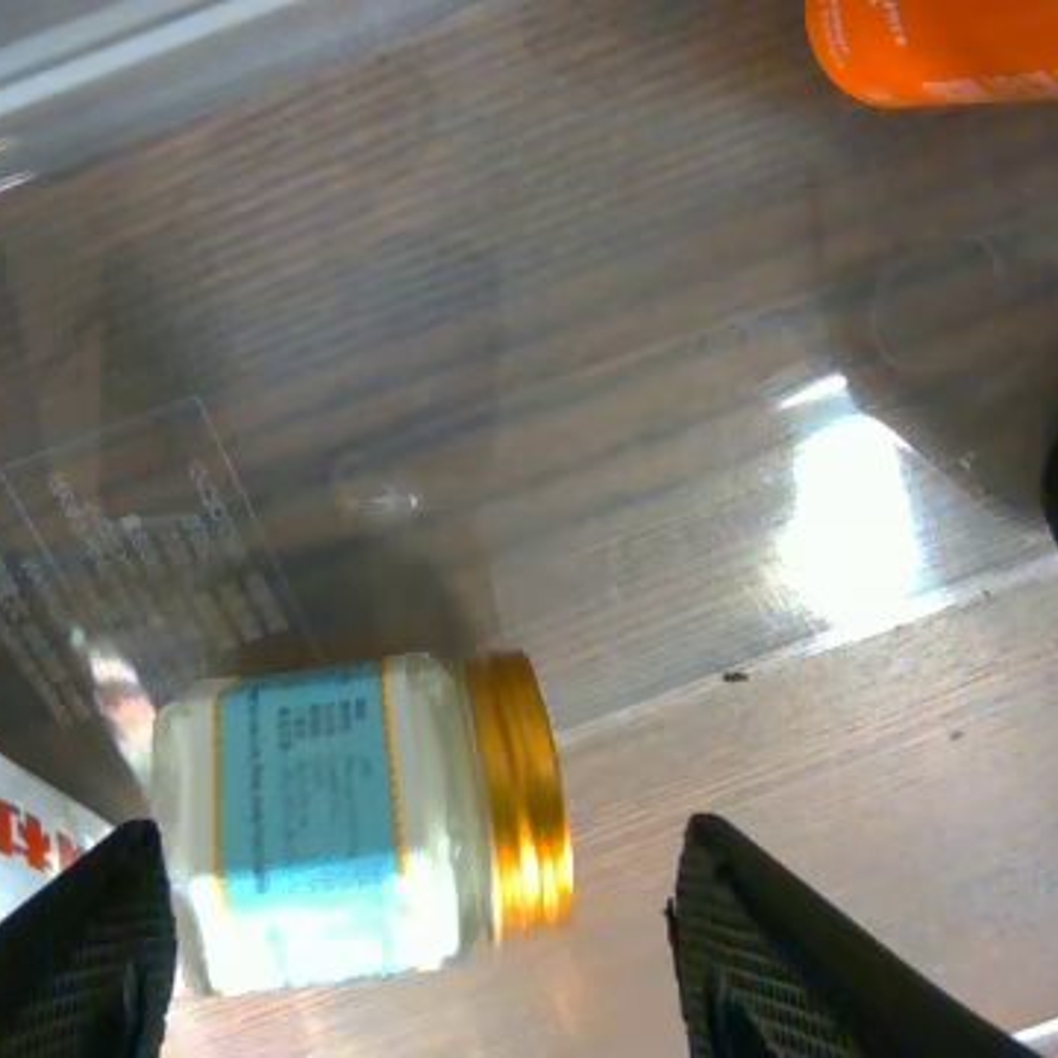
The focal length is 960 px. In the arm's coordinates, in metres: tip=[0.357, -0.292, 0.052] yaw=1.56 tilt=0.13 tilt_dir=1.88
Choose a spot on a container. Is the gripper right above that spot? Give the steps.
Container: pixel (360, 803)
Where the gripper would land: (395, 701)
Error right in the picture ≈ -0.005 m
Error up in the picture ≈ -0.008 m
Picture right, in the arm's axes = (cos(yaw), sin(yaw)) = (cos(1.56), sin(1.56)) = (0.011, 1.000)
Picture up, in the arm's axes = (-sin(yaw), cos(yaw)) = (-1.000, 0.011)
Move = error right * picture right + error up * picture up = -0.005 * (0.011, 1.000) + (-0.008) * (-1.000, 0.011) = (0.008, -0.005) m
Goal = tip + move = (0.357, -0.292) + (0.008, -0.005) = (0.365, -0.297) m
Distance to move = sqrt(0.008^2 + (-0.005)^2) = 0.009 m
Lined up (within 0.02 m)? 0.009 < 0.02, so yes
